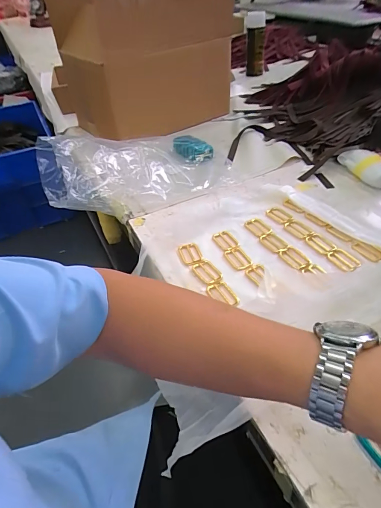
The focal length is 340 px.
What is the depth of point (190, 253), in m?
0.516
